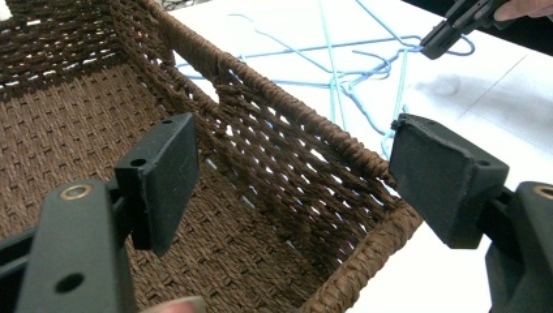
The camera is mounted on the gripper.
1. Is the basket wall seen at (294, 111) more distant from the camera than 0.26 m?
no
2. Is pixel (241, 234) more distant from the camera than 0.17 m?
yes
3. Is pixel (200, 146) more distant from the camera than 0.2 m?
yes
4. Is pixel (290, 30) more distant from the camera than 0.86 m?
no
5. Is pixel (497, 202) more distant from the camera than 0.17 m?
no
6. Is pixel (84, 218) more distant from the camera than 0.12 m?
no
